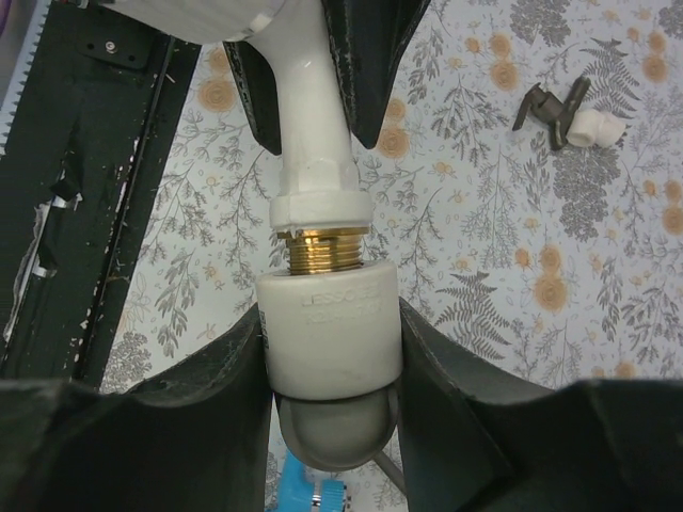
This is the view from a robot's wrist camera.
From the viewpoint of this shot, is the spot at 274,189 under 30 centimetres away?

no

Please compare the spot at 199,312 and the spot at 647,339 and say which is nearer to the camera.

the spot at 199,312

what's the real distance the spot at 369,270 to the spot at 647,339

57.9 centimetres

In this image, is the spot at 455,463 over 6 centimetres away from the camera?

yes

i need the depth for the spot at 329,195

10.4 centimetres

